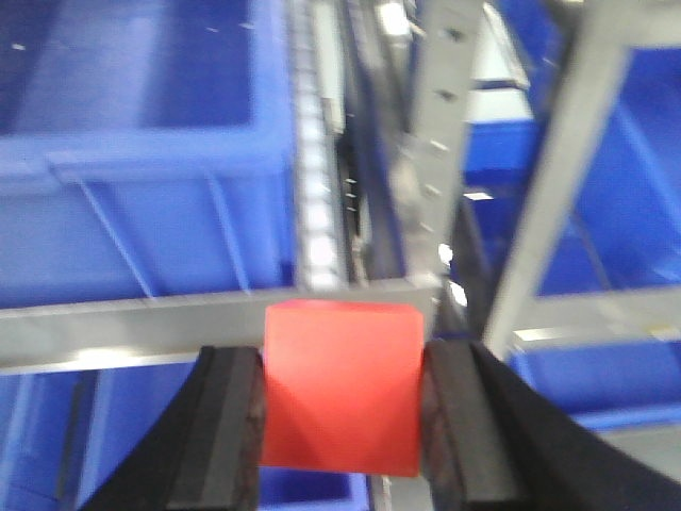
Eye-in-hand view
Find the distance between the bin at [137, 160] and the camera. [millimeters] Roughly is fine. 274mm
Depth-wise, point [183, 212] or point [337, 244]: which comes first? point [183, 212]
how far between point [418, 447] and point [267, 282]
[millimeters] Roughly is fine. 303mm
